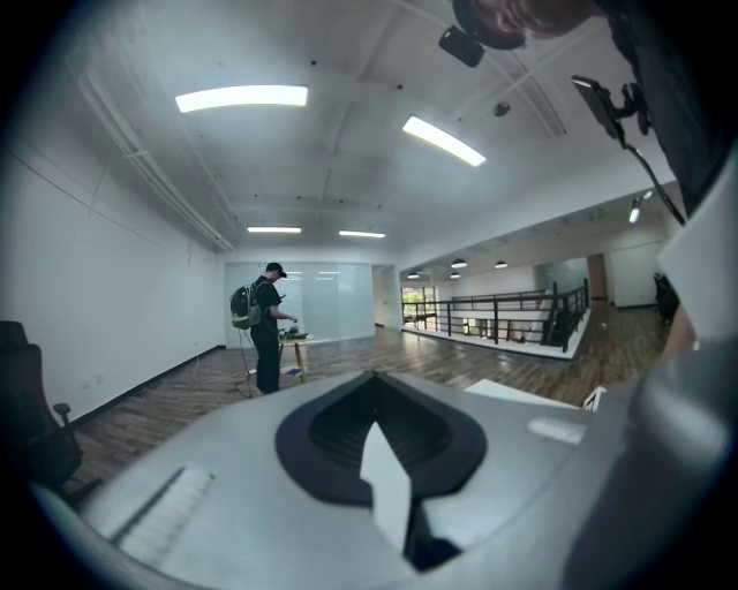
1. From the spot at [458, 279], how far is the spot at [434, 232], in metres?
1.87
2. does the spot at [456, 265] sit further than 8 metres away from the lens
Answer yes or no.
no
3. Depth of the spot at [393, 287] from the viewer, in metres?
5.48
